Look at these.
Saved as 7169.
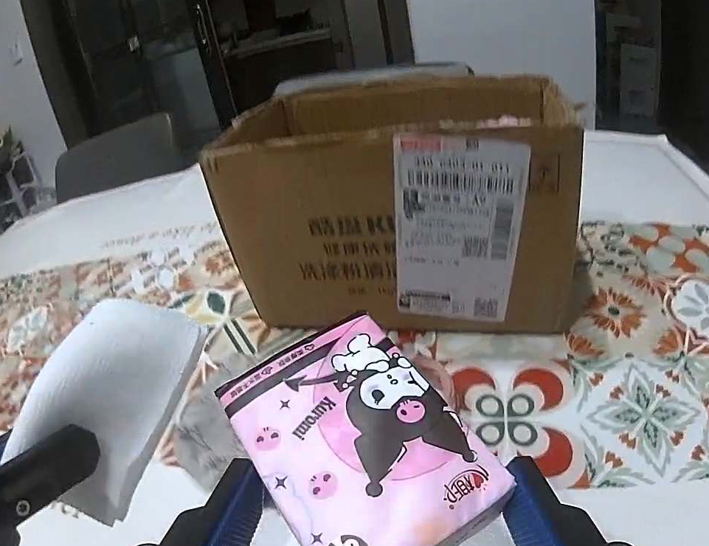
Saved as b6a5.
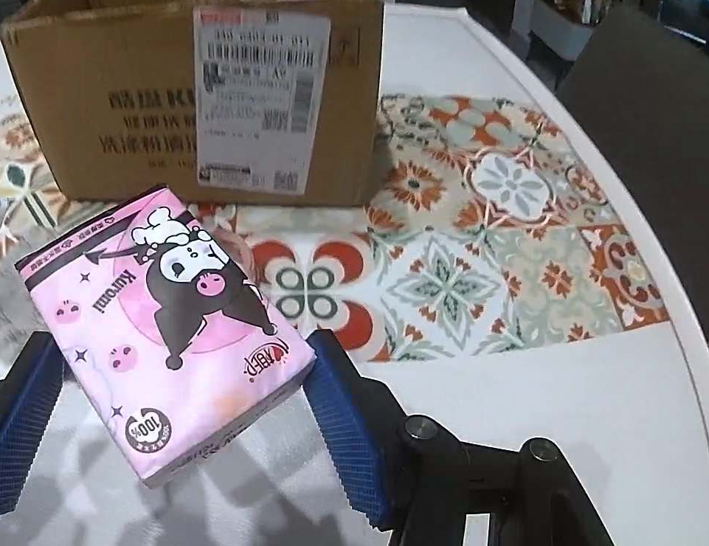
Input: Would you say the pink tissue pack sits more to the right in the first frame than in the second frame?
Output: Yes.
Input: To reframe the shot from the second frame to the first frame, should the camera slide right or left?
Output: Left.
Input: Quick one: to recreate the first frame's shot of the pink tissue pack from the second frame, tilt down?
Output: No.
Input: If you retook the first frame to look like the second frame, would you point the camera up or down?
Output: Down.
